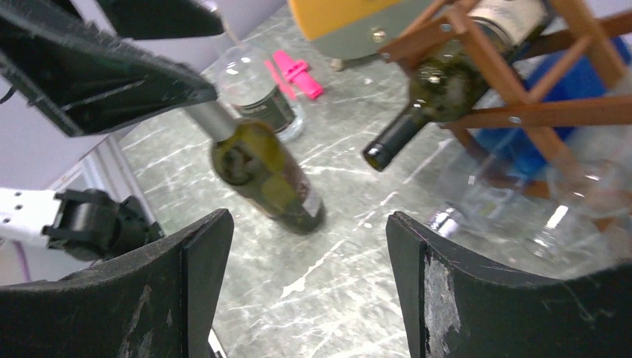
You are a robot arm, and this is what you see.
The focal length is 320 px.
Would the wine rack at (525, 113) need to move right or left in this photo to end up aligned with the gripper?
left
If the gripper's fingertips can travel only 24cm, is the bottle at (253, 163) out of reach? Reply YES or NO.
NO
